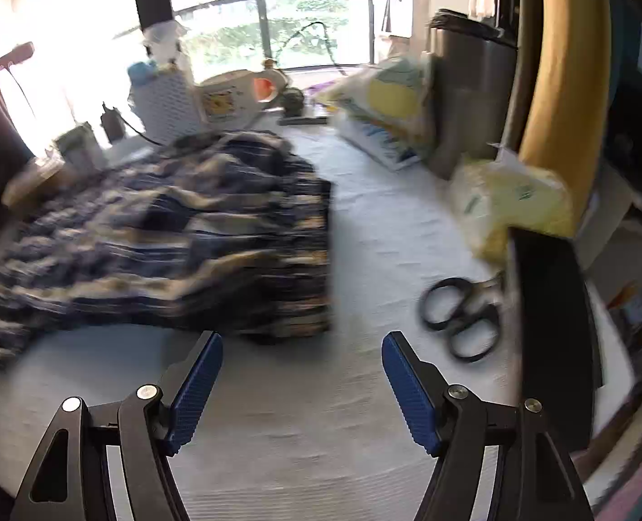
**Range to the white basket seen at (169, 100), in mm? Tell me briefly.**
Approximately 314 mm.

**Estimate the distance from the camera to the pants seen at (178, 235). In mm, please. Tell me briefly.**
About 173 mm from the camera.

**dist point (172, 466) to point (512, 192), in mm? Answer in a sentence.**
That's roughly 291 mm.

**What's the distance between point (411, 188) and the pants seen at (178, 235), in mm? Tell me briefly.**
Approximately 201 mm.

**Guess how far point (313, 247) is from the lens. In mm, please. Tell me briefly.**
Depth: 163 mm.

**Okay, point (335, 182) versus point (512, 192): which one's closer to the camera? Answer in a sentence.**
Point (512, 192) is closer to the camera.

